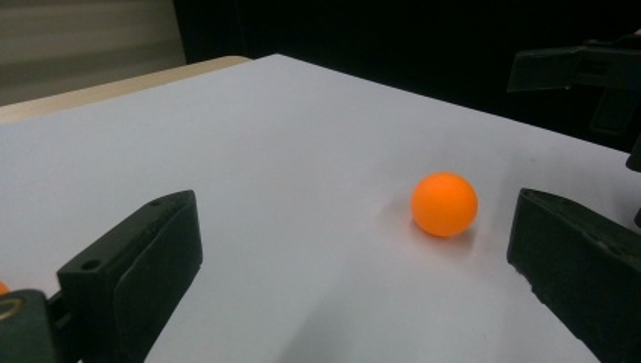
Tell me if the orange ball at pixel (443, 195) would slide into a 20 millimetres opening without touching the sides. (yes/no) no
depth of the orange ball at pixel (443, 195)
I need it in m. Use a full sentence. Measured from the camera, the orange ball at pixel (443, 195) is 0.192 metres away.
